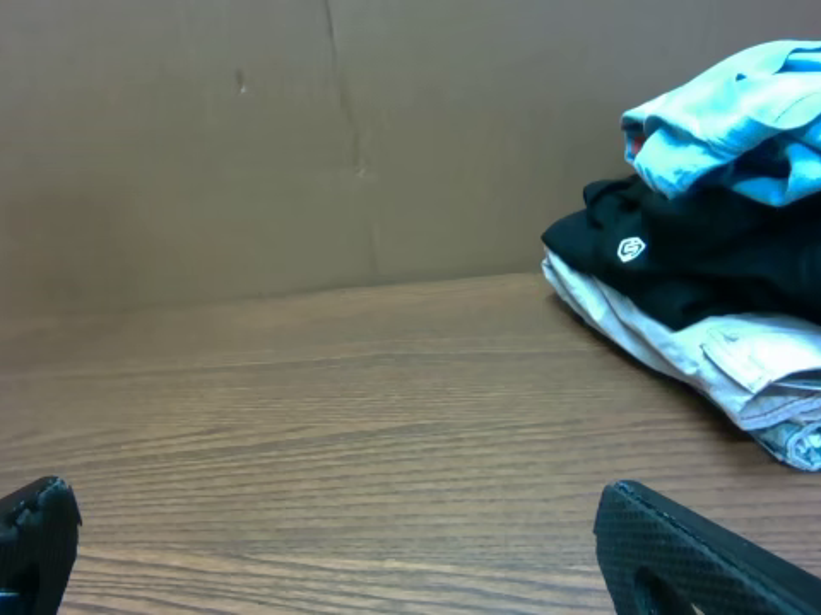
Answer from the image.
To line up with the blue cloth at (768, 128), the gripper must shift right.
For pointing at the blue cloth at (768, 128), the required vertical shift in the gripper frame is up.
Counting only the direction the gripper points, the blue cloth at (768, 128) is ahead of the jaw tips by 0.23 metres.
